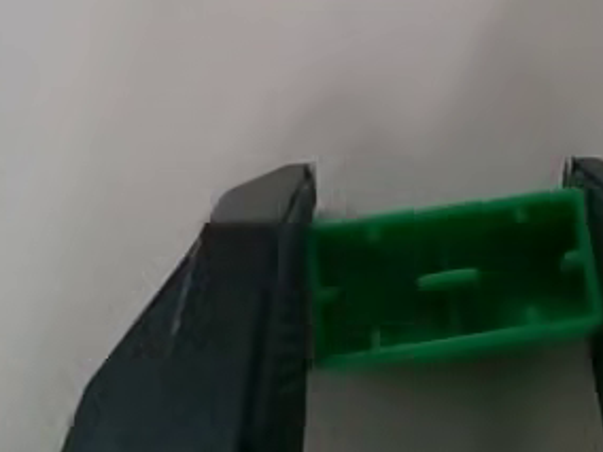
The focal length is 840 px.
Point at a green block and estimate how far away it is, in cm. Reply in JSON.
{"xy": [472, 279], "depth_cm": 8.5}
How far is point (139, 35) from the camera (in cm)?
11.8
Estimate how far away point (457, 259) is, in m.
0.09
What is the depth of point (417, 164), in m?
0.11
